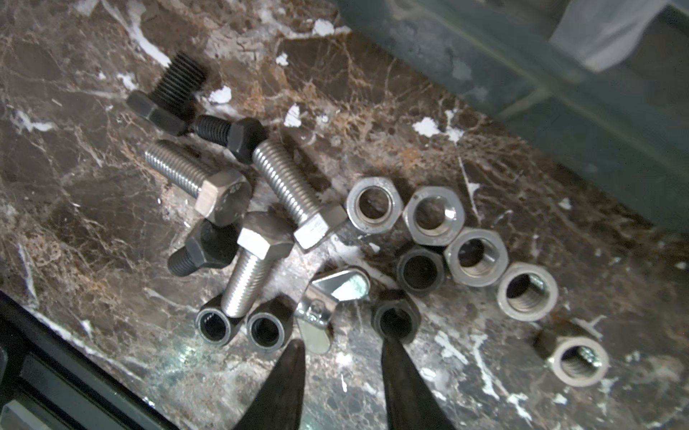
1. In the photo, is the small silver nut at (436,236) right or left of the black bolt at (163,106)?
right
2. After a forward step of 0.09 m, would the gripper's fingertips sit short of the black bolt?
No
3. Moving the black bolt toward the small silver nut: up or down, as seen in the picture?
down
